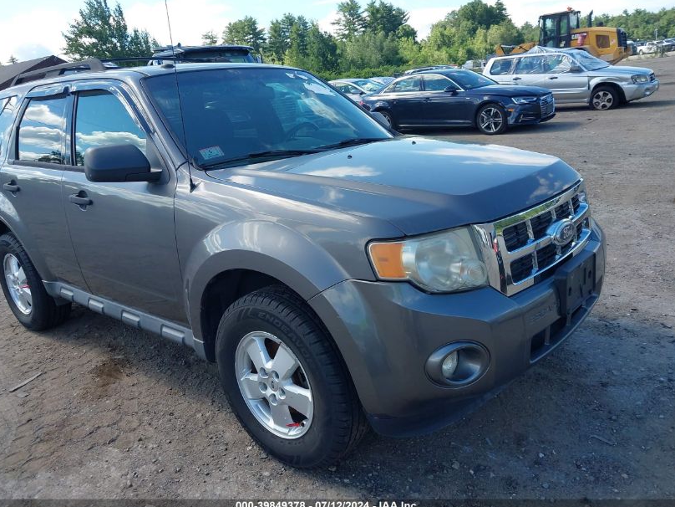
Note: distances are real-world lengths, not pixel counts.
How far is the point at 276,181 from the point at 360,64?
7106 cm

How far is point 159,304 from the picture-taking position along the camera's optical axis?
330 cm

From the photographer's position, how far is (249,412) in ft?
9.54

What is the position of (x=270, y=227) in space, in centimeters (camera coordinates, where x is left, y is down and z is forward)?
(29, -11, 256)

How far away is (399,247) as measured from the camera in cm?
227

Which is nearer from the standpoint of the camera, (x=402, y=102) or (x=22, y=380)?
(x=22, y=380)

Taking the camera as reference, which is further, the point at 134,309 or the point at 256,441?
the point at 134,309

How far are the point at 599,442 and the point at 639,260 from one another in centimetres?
271

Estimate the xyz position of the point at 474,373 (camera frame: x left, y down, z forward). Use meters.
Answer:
(-0.54, 0.47, 2.36)

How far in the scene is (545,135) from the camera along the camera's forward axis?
42.4 feet

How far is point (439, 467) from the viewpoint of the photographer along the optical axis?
2786mm

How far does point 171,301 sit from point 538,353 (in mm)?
1868

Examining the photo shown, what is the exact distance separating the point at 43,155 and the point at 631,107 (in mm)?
16275

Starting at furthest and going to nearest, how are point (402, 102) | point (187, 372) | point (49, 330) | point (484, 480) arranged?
point (402, 102)
point (49, 330)
point (187, 372)
point (484, 480)

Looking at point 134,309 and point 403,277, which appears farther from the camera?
point 134,309

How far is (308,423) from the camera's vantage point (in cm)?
265

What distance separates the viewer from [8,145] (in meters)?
4.37

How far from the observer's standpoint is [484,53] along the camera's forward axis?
245 feet

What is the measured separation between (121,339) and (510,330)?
3.18 meters

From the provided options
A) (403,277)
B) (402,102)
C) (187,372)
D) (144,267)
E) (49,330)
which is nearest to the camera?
(403,277)

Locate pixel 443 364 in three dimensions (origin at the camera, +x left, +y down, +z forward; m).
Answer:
(-0.40, 0.42, 2.29)

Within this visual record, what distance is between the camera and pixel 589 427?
2965 mm

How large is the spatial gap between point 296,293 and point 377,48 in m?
73.7
